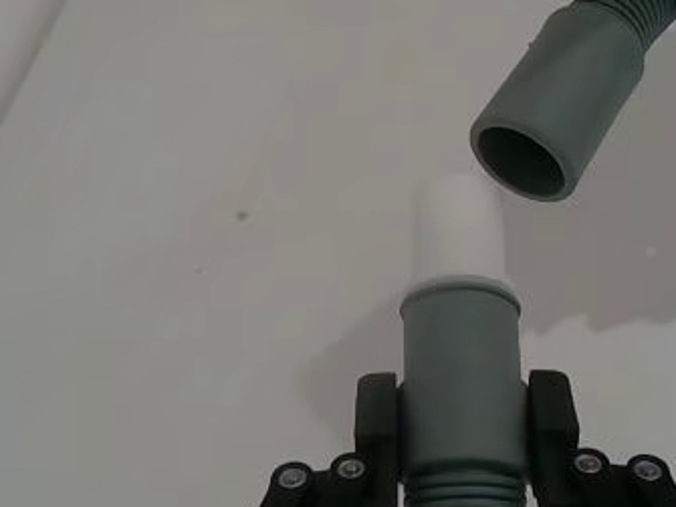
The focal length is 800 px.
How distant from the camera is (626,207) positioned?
0.967 feet

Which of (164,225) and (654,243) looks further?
(164,225)

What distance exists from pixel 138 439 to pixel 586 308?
0.629 ft

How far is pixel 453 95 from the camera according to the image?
14.23 inches

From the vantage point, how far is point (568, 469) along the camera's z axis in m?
0.139

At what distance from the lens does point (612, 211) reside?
296 mm

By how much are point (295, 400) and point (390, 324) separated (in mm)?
48

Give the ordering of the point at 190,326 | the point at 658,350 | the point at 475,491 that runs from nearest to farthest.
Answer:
1. the point at 475,491
2. the point at 658,350
3. the point at 190,326

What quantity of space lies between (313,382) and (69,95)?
0.247 m

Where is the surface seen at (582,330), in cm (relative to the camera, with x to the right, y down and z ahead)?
(8.8, 2.8, 27.8)

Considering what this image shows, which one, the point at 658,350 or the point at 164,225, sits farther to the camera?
the point at 164,225

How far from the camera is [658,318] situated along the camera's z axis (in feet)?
0.878

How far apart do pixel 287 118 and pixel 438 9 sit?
9.1 centimetres

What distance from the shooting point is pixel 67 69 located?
1.573ft

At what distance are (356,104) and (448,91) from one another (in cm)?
4.7

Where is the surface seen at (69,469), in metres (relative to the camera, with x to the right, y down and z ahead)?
(-0.113, 0.092, 0.345)

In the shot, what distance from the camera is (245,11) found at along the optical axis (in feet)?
1.462

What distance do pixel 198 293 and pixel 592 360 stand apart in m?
0.182

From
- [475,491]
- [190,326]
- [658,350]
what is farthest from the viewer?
[190,326]

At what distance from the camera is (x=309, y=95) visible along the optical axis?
40.1 cm

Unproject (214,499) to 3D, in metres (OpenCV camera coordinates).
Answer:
(-0.047, 0.095, 0.308)

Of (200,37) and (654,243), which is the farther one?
(200,37)

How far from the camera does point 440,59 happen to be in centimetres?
37.6
